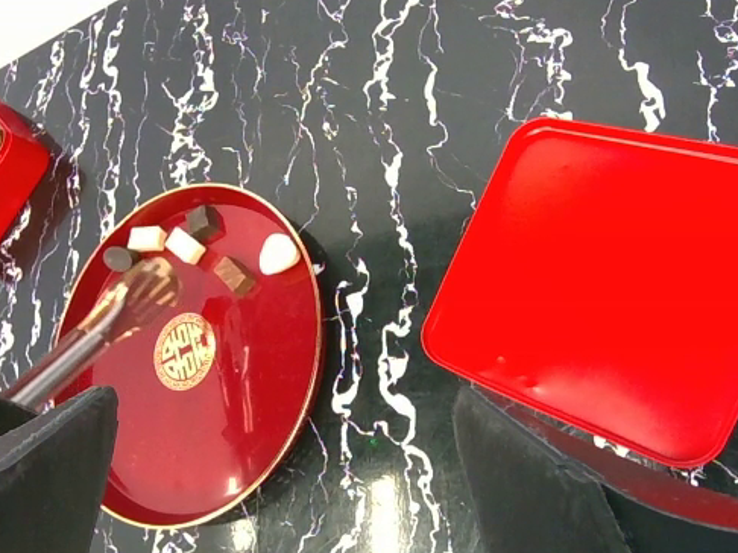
Relative to the gold emblem, is steering to the left a move toward or away from it?
=> toward
If I slice the image with a vertical cut through the gripper, which piece, left or right, would not contain the gold emblem?
=> right
